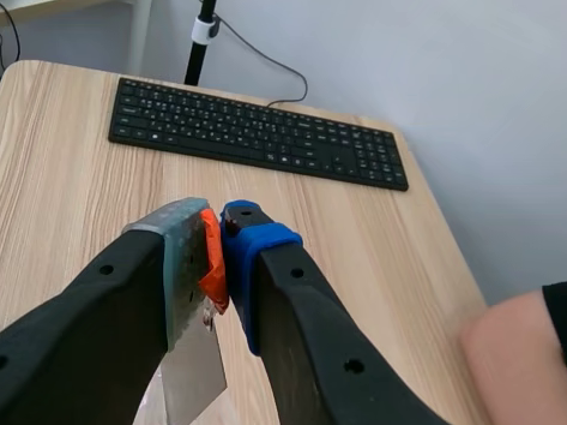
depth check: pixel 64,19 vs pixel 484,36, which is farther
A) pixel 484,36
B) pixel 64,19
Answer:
B) pixel 64,19
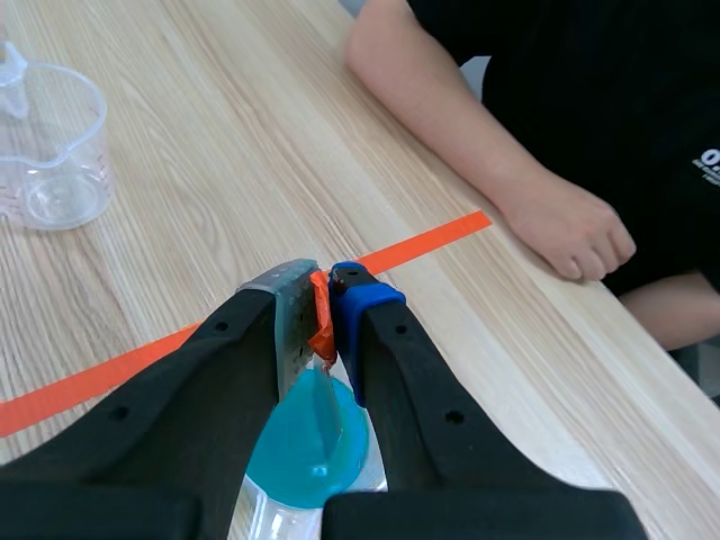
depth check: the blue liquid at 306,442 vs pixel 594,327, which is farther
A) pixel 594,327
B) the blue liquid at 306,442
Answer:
A) pixel 594,327
